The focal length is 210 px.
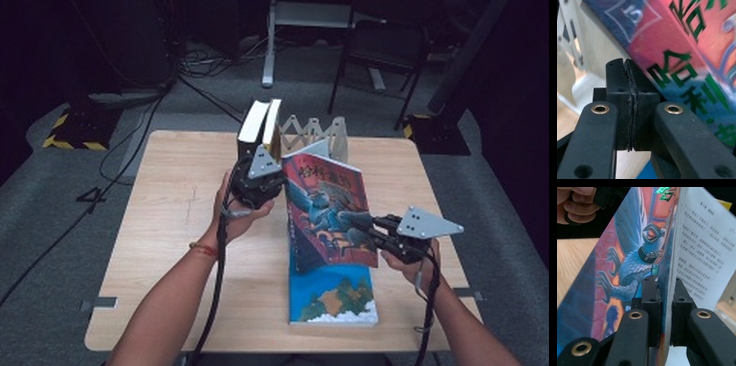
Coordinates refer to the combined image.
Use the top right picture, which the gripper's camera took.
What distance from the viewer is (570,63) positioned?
24.4 centimetres

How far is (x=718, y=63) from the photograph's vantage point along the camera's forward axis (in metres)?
0.106

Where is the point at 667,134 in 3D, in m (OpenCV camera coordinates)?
(0.006, 0.015, 0.071)

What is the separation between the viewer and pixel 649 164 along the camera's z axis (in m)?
0.241

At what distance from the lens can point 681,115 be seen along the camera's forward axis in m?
0.078

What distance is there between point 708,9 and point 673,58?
26mm

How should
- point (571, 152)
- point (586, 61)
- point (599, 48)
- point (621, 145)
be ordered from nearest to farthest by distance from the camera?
point (571, 152), point (621, 145), point (599, 48), point (586, 61)

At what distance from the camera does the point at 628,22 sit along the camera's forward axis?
100mm

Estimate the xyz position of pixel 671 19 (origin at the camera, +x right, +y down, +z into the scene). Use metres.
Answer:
(0.011, -0.032, 0.096)

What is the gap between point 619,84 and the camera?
94 mm

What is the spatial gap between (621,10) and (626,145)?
62mm

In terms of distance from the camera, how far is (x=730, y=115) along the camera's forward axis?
0.110 meters

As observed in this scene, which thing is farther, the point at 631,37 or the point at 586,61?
the point at 586,61

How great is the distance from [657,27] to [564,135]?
0.256 metres

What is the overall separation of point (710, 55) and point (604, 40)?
0.763 ft

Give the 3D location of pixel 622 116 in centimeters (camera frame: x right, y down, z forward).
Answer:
(-1.0, 1.2, 8.8)

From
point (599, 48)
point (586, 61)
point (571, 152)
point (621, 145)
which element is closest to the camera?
point (571, 152)

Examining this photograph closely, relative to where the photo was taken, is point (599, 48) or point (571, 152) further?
point (599, 48)

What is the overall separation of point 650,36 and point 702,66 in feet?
0.093

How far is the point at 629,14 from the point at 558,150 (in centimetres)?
6.8

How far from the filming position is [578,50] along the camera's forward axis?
0.380 metres

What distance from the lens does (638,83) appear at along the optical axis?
0.312 ft

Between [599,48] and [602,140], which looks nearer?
[602,140]
